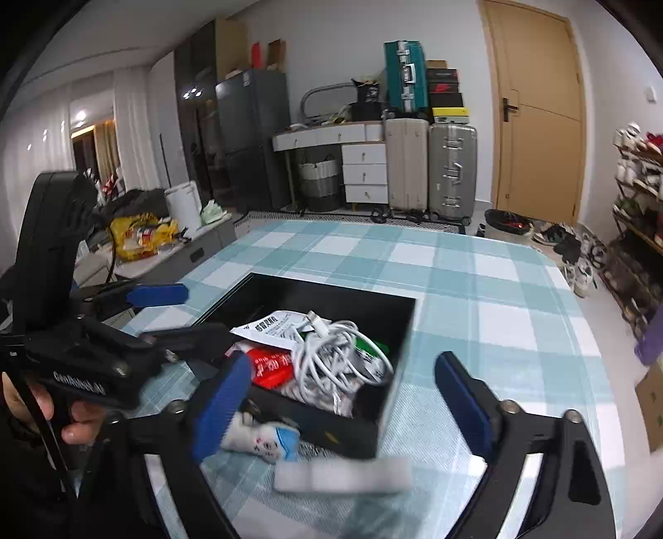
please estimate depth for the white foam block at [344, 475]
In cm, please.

Roughly 13 cm.

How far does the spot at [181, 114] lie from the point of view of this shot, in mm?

Maybe 2031 mm.

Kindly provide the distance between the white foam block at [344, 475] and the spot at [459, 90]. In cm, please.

Roughly 208 cm in a straight line.

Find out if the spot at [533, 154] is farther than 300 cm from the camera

nope

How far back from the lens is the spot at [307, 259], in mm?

About 445 mm.

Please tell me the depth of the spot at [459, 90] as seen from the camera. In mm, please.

I'd say 1270 mm.

